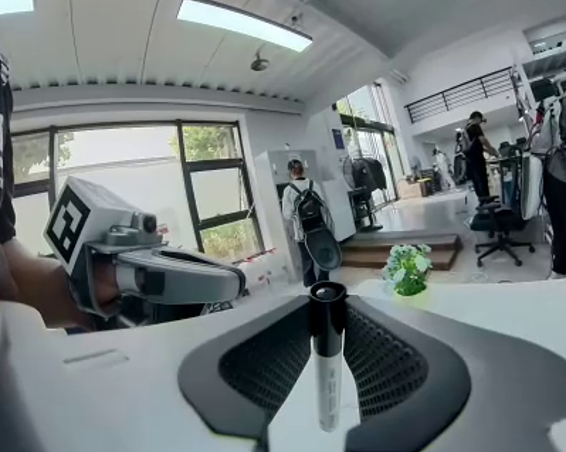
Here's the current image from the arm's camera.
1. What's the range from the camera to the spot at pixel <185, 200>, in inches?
116.2 inches
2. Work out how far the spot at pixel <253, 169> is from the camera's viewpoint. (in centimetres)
322.5 centimetres
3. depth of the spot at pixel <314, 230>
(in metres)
2.296 metres
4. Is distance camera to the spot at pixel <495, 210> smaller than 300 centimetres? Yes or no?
Yes
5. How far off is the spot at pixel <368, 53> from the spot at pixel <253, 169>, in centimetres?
238.4 centimetres
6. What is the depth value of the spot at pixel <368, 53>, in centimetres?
215.8 centimetres
